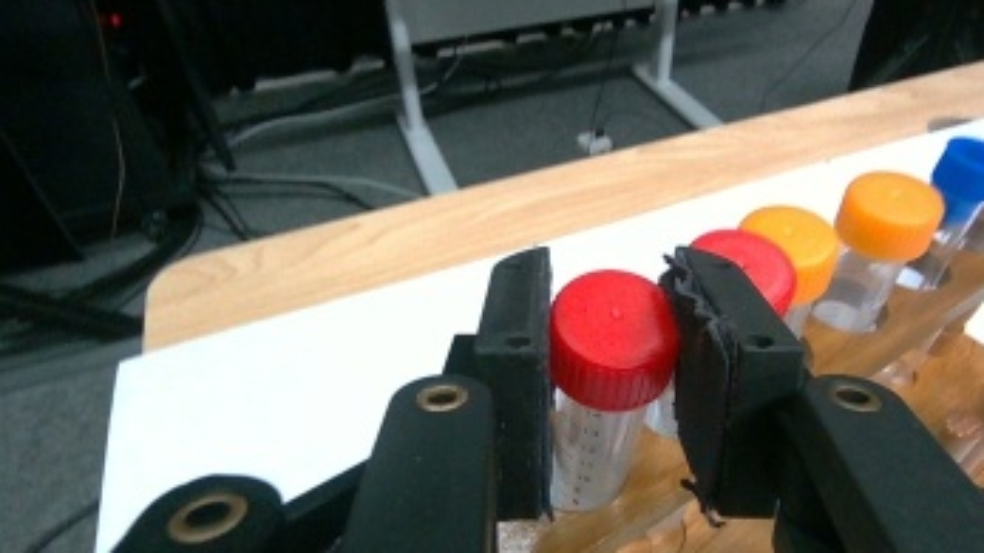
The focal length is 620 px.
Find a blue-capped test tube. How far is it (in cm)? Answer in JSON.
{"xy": [971, 171], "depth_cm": 15.5}
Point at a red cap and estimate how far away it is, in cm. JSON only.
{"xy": [613, 330], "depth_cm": 8.7}
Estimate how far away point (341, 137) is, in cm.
169.2
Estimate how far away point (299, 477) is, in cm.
22.4
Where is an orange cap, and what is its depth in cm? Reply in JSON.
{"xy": [789, 225], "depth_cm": 13.1}
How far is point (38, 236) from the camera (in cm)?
116.0
